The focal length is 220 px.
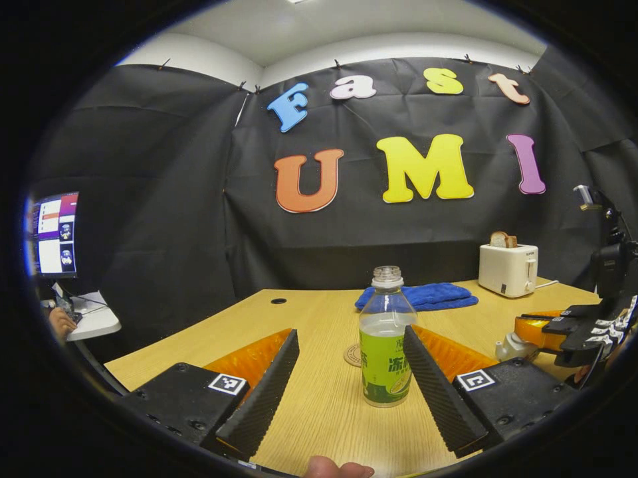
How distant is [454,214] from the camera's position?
1.964 feet

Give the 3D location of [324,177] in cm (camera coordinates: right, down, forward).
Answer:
(1.6, -25.8, 75.6)

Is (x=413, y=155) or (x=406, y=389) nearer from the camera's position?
(x=406, y=389)

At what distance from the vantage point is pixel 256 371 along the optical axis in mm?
85

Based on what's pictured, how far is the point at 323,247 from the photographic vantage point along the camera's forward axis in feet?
2.42

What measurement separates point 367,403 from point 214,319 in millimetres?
468

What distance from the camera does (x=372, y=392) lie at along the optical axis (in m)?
0.17

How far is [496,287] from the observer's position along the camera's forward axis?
424 mm

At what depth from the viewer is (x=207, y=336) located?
389mm

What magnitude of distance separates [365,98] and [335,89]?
18.6 cm

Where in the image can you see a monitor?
(53,236)

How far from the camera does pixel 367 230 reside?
0.69 m

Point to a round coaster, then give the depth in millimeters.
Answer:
[351,356], 298 millimeters

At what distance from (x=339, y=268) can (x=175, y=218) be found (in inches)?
26.23

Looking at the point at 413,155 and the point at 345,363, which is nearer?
the point at 345,363

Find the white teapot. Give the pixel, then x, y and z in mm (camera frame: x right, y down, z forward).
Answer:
[510, 347], at (232, 157, 148)

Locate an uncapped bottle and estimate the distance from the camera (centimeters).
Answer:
(386, 345), 15.7 centimeters

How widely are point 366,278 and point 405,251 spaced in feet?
0.55

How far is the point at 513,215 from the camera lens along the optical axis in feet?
1.70

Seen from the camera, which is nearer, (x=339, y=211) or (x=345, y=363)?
(x=345, y=363)

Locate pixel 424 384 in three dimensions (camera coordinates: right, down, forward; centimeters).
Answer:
(5.3, 8.9, 7.7)
